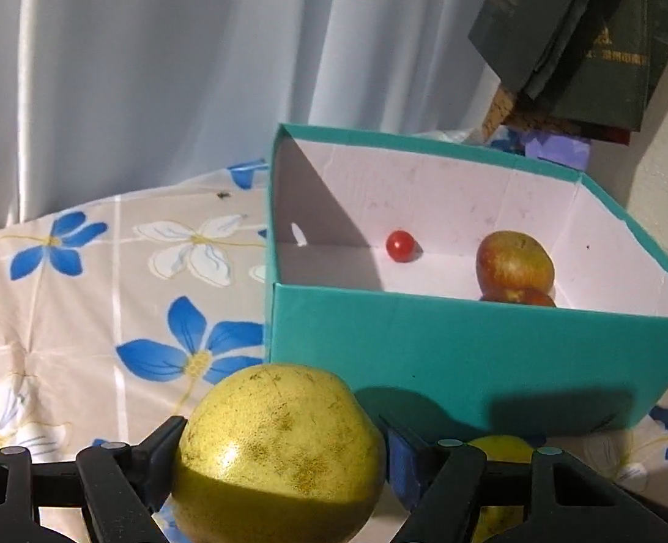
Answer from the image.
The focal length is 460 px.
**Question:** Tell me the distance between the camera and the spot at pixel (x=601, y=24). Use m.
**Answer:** 0.382 m

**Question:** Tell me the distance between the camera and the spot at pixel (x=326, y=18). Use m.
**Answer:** 0.483 m

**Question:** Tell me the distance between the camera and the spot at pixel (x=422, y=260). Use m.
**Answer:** 0.414 m

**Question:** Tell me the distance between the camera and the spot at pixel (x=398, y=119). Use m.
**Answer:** 0.626 m

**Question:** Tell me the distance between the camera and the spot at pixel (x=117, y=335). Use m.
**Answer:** 0.286 m

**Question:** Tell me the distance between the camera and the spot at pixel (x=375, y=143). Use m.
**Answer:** 0.360 m

